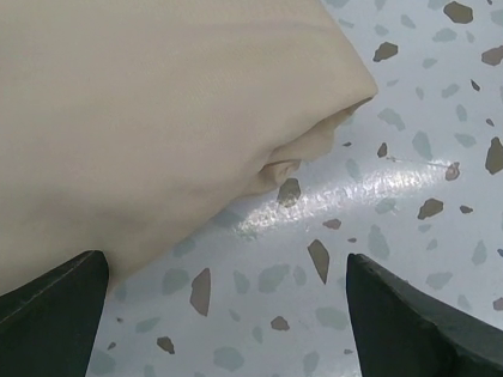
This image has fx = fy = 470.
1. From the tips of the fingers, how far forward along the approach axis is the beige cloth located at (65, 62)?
4.4 cm
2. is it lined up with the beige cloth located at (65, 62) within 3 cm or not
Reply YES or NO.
NO
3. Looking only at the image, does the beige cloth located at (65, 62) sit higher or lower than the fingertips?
higher
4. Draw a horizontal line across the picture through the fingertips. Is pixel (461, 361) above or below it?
below
